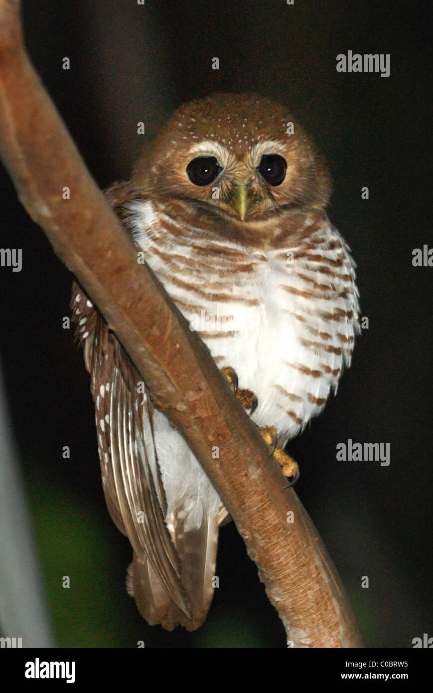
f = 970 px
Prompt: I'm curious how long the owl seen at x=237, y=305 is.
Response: 25.0 centimetres

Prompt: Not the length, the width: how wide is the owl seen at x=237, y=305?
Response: 13.2 centimetres

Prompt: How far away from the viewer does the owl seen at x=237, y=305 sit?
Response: 43.8 centimetres

